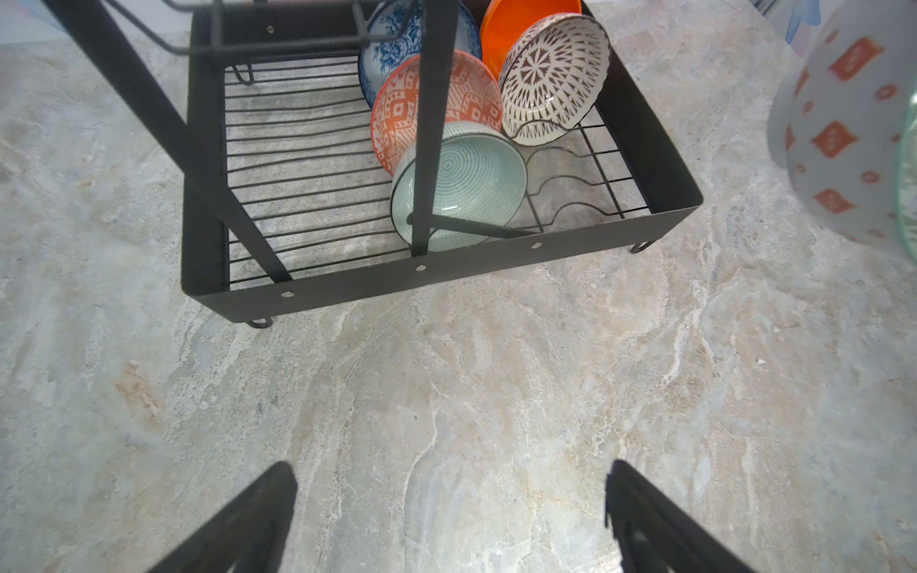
What does the arm have to do, in the gripper's frame, to bring its fingertips to the bowl at 482,177?
(A) 29mm to the right; 48mm up; 218mm forward (B) 29mm to the right; 48mm down; 218mm forward (C) 29mm to the left; 48mm down; 218mm forward (D) 29mm to the left; 48mm up; 218mm forward
(A) 29mm to the right; 48mm up; 218mm forward
distance camera the dish rack at 291,241
(A) 299mm (B) 46mm (C) 160mm (D) 85mm
(A) 299mm
Please report the left/right offset of the dish rack at 291,241 from the gripper.
(A) 145mm to the right (B) 145mm to the left
(B) 145mm to the left
